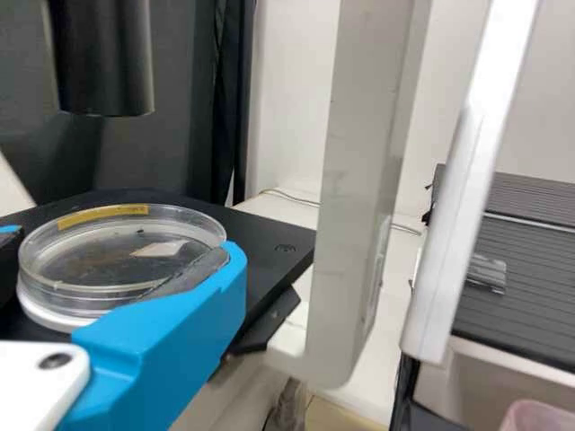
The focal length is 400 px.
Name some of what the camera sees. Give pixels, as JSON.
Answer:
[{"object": "clear round petri dish", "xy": [122, 247]}]

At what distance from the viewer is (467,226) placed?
0.161 m
